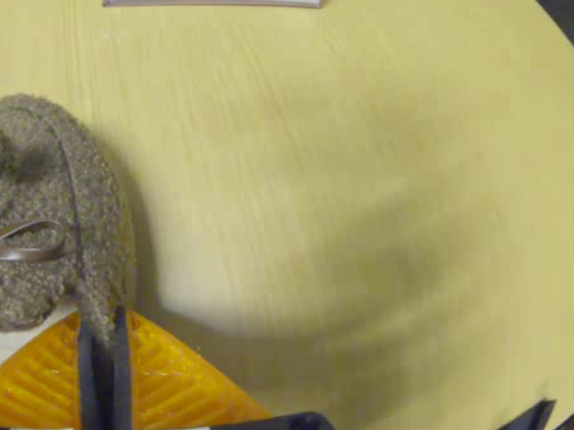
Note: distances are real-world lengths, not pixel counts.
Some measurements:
The distance of pixel 123,165 from pixel 201,177 is about 4.5 centimetres.
Measured from the camera, pixel 164,293 is 20.5 centimetres away.
Relative to the camera, pixel 201,177 sits at a depth of 22.4 centimetres.
Along the depth axis, pixel 445,37 lies beyond pixel 306,124 by 3.8 centimetres.
Seen from the camera, pixel 346,23 lies at a depth of 27.1 centimetres.
The direct distance between pixel 327,216 and pixel 164,293 works out to 9.6 centimetres.
In this image, the depth of pixel 123,165 is roughly 22.0 centimetres.
The estimated depth of pixel 327,216 from the camera is 22.8 centimetres.
